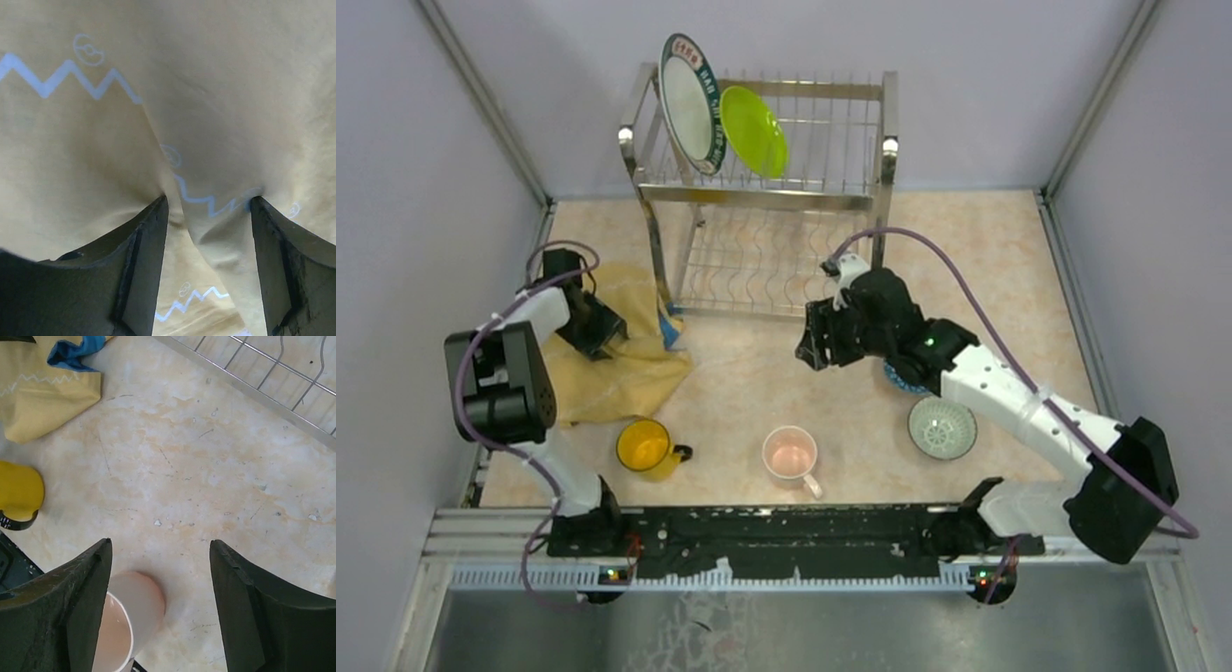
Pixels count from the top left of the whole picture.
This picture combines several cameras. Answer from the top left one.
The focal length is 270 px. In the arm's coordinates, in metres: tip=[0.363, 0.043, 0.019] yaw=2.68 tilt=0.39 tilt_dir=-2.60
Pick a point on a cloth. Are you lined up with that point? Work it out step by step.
Cloth: pixel (260, 91)
Spot straight below the gripper: (209, 203)
Gap right in the picture ≈ 0.023 m
Gap up in the picture ≈ 0.059 m
Picture right, in the arm's axes = (cos(yaw), sin(yaw)) = (cos(2.68), sin(2.68)) = (-0.895, 0.445)
Picture up, in the arm's axes = (-sin(yaw), cos(yaw)) = (-0.445, -0.895)
Move = gap right × picture right + gap up × picture up = 0.023 × (-0.895, 0.445) + 0.059 × (-0.445, -0.895) = (-0.047, -0.043) m
New position = tip + move = (0.363, 0.043) + (-0.047, -0.043) = (0.316, 0.000) m
Distance to move = √((-0.047)² + (-0.043)²) = 0.064 m
Lined up (within 0.02 m)? 0.064 ≥ 0.02, so no
